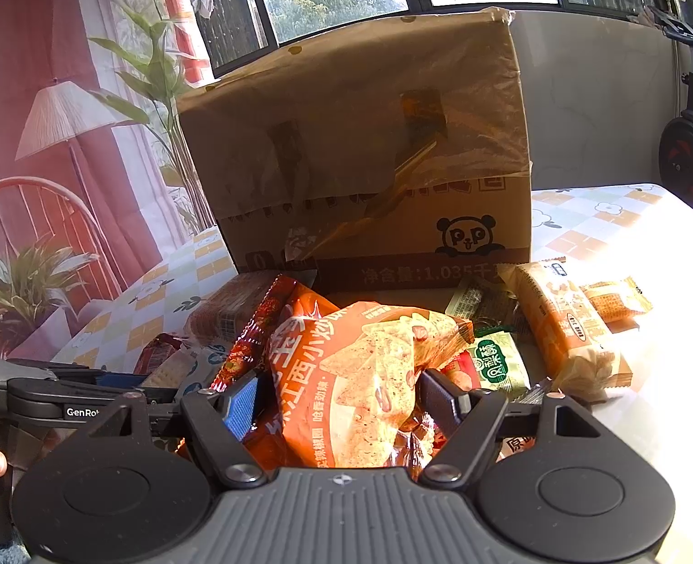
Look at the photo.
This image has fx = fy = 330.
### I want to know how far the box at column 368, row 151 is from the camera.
Approx. 239 millimetres

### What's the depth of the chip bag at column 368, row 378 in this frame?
Approx. 111 millimetres

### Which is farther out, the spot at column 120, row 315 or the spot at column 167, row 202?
The spot at column 167, row 202

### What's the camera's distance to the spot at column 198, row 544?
Approx. 35 millimetres

